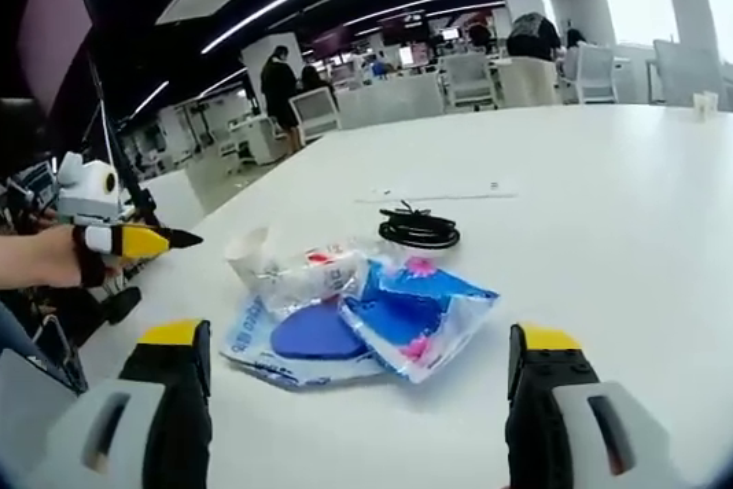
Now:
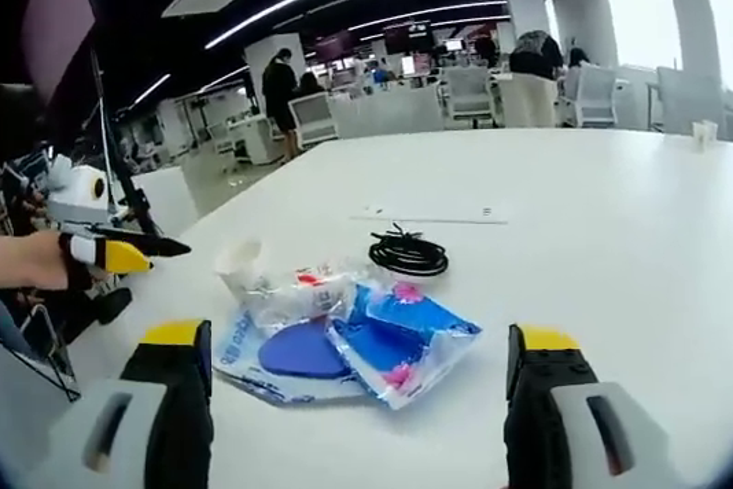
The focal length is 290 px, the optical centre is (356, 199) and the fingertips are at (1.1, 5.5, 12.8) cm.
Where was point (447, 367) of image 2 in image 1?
[467, 336]
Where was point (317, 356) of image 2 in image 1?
[331, 337]
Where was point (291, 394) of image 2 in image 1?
[305, 378]
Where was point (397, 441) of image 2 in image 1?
[417, 420]
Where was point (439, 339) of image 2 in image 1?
[457, 304]
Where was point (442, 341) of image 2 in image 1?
[460, 305]
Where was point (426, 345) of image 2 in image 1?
[443, 312]
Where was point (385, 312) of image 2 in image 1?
[399, 285]
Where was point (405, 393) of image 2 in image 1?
[425, 365]
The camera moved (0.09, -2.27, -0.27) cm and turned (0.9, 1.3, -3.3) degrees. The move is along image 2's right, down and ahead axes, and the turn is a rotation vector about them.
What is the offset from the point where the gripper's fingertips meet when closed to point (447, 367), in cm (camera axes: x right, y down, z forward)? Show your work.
In image 1: (467, 336)
Lens distortion: too large to triangulate
Depth: about 19.0 cm
Right of the camera: about 7.1 cm
Down from the camera: about 13.0 cm
Offset = (right, down, depth) - fingertips = (7.1, 13.0, 19.0) - (1.1, 5.5, 12.8) = (6.0, 7.5, 6.2) cm
Is that point where the fingertips would close? no
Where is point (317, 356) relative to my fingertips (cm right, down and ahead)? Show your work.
In image 1: (331, 337)
Lens distortion: too large to triangulate
Depth: about 26.6 cm
Right of the camera: about -4.0 cm
Down from the camera: about 16.2 cm
Offset = (right, down, depth) - fingertips = (-4.0, 16.2, 26.6) - (1.1, 5.5, 12.8) = (-5.1, 10.7, 13.8) cm
Is that point where the fingertips would close? no
